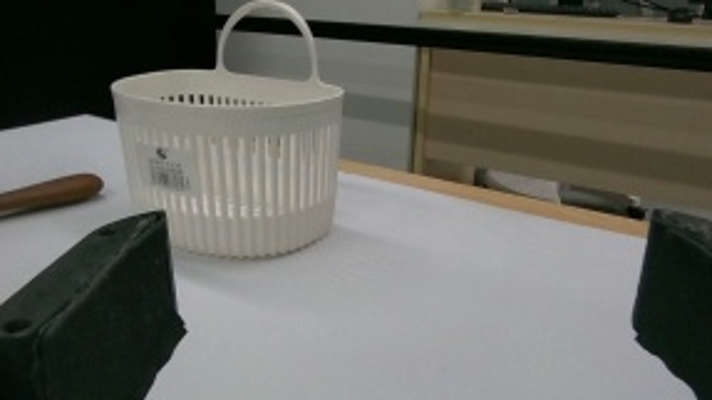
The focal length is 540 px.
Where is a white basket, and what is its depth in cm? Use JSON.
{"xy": [229, 135], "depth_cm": 31.0}
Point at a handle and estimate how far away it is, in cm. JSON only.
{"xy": [251, 6], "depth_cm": 38.9}
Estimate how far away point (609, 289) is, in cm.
32.3
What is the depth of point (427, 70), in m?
1.52
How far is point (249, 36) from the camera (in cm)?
174.4
